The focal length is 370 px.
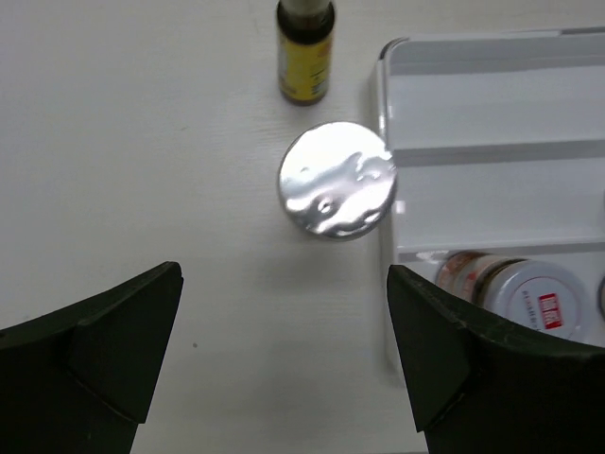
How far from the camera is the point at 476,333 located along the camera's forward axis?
0.257ft

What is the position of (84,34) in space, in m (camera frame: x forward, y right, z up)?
(0.328, -0.189, 0.175)

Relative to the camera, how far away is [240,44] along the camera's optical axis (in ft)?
1.073

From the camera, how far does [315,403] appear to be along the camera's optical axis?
0.324 m

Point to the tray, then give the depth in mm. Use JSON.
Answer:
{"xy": [492, 142], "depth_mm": 317}

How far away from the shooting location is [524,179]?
0.318 metres

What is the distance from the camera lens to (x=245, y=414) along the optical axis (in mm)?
325

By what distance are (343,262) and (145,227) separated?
6.97 inches

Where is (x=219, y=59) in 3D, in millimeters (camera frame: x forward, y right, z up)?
(327, -67, 152)

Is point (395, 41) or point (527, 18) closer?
point (395, 41)

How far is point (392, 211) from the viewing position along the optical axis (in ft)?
0.935

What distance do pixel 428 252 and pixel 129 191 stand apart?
0.266 meters

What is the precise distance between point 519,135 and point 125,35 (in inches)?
14.09

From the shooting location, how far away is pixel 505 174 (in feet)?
1.042

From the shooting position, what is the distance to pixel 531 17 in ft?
1.066

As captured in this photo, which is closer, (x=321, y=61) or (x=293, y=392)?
(x=321, y=61)

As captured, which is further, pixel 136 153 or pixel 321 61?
pixel 136 153

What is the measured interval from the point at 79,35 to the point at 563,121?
0.433 metres
